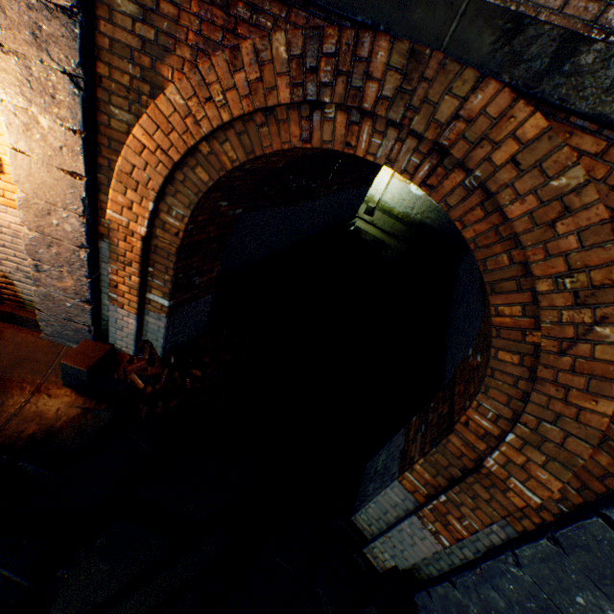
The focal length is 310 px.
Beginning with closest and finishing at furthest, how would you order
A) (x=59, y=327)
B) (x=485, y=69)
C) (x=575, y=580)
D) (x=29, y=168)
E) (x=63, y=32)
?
(x=485, y=69) < (x=575, y=580) < (x=63, y=32) < (x=29, y=168) < (x=59, y=327)

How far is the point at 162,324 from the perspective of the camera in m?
3.95

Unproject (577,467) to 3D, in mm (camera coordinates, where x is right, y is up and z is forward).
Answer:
(1759, -1047, 2000)

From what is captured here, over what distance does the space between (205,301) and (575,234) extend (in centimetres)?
405

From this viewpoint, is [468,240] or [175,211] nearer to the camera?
[468,240]

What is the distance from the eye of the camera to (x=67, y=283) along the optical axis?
3.51 meters

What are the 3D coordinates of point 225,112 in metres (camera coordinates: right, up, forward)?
(-0.62, 1.49, 2.36)

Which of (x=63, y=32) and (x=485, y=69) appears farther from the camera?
(x=63, y=32)

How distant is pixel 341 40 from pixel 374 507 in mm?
4329

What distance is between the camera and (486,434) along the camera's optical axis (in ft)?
8.14

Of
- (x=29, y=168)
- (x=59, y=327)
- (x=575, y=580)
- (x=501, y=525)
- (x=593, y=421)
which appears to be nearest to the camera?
(x=593, y=421)

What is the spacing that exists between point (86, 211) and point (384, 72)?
293cm

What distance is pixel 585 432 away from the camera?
193 cm

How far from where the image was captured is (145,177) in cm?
277

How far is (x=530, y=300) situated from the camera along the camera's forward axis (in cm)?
207

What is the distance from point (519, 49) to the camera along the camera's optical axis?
163 centimetres

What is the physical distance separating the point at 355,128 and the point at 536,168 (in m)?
1.19

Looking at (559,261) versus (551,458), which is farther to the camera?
(551,458)

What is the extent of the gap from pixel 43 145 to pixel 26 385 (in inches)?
113

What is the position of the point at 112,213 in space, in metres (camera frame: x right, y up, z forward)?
(-1.90, 0.92, 3.01)

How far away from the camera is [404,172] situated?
222cm

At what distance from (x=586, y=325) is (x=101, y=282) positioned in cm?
456

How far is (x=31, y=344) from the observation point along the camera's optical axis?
3988 millimetres
